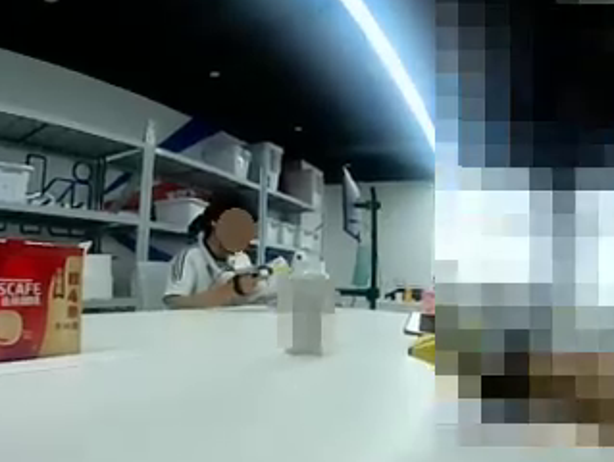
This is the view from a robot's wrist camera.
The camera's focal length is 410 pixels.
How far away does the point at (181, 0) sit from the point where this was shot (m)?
2.34

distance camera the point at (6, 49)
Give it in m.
2.21

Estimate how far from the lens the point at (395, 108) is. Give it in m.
4.18

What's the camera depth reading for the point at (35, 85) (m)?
2.46

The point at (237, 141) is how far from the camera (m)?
4.48

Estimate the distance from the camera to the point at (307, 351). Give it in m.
0.71

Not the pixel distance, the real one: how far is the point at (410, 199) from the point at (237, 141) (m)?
2.46

